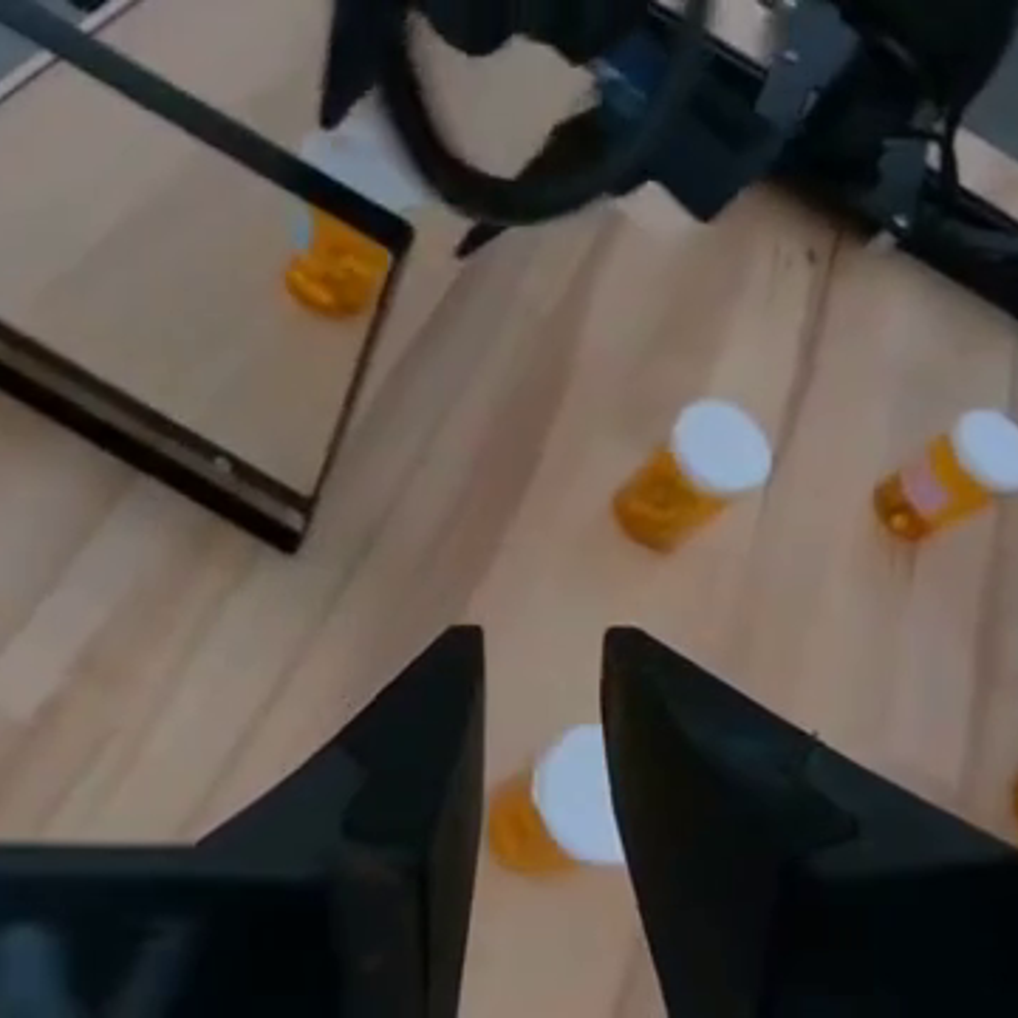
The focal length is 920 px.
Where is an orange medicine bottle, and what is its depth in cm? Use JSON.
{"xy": [979, 462], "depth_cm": 43.7}
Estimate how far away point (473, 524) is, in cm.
40.7
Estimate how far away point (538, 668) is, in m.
0.385
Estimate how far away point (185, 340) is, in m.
0.349
